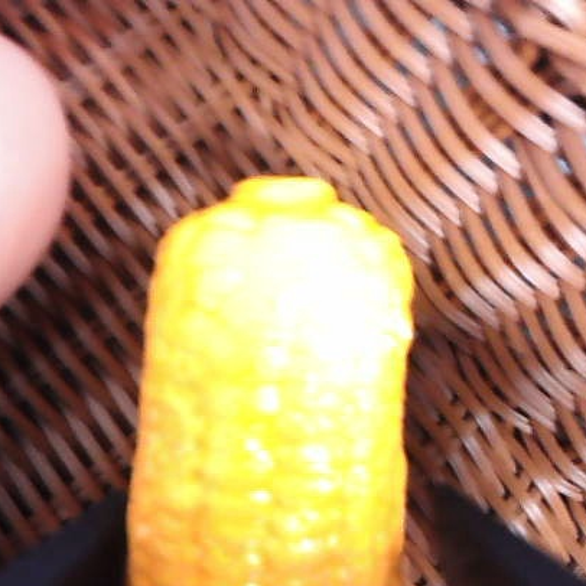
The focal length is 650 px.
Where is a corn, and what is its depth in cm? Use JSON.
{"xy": [267, 494], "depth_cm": 8.8}
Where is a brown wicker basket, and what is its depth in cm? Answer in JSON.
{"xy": [547, 162], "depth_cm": 10.6}
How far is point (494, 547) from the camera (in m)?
0.095
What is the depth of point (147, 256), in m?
0.143
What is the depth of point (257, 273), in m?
0.088
